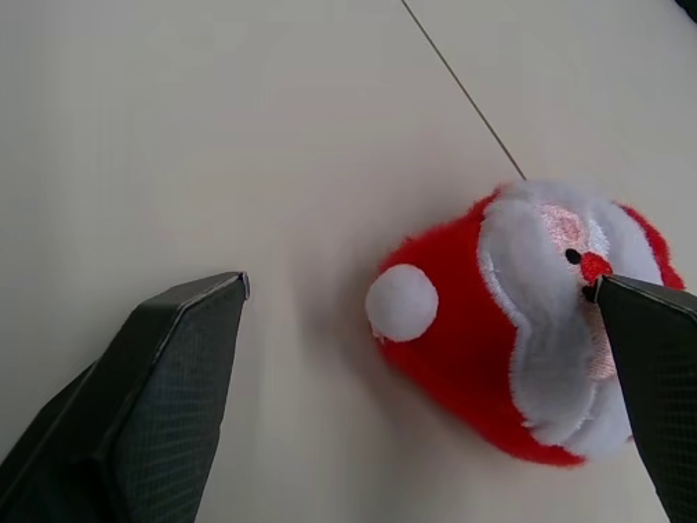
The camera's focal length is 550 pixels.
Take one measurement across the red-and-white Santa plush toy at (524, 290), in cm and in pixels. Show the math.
Real size ≈ 6.1 cm
Edge pixels: (476, 432), (562, 183)
Size in the image = √((562 - 476)² + (432 - 183)²) = 263 px
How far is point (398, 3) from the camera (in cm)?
20.5
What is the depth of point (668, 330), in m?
0.076
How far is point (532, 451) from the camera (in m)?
0.123
